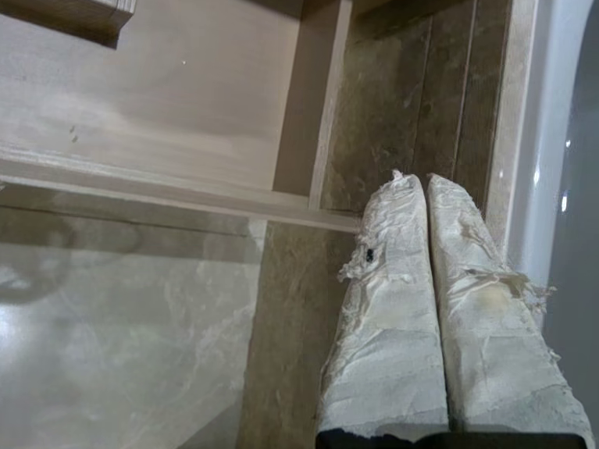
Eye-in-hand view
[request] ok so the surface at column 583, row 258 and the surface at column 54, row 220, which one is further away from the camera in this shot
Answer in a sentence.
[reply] Looking at the surface at column 583, row 258 and the surface at column 54, row 220, the one further back is the surface at column 583, row 258.
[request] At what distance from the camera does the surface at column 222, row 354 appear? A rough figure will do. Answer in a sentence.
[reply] Relative to the camera, the surface at column 222, row 354 sits at a depth of 1.03 metres.
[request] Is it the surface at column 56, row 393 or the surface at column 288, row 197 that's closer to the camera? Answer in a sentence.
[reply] Between the surface at column 56, row 393 and the surface at column 288, row 197, the one closer to the camera is the surface at column 288, row 197.
